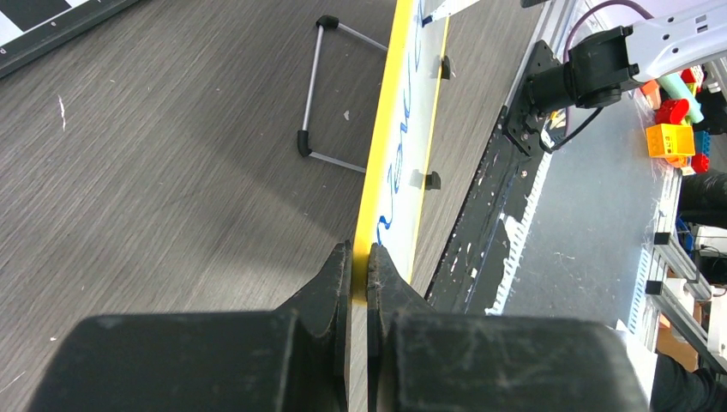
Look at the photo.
1. How far away does the spot at pixel column 532, row 105 sit from the point where this was shot?
a) 123 centimetres
b) 56 centimetres
b)
2. How far away does the spot at pixel column 649, row 66 sit from the point where this was shot?
a) 71 centimetres
b) 42 centimetres
b)
3. How far away does the spot at pixel column 583, row 71 sit from the point where this was shot?
a) 47 centimetres
b) 86 centimetres
a)
4. How far away does the spot at pixel column 628, row 28 sit from the point where this was shot?
a) 24 centimetres
b) 43 centimetres
b)
5. How far away does the spot at pixel column 311, row 112 sit from the point where this was shot?
a) 71 centimetres
b) 37 centimetres
b)
6. How far away does the spot at pixel column 151, row 60 sit from the point where this was shot?
a) 43 centimetres
b) 62 centimetres
c) 30 centimetres
c)
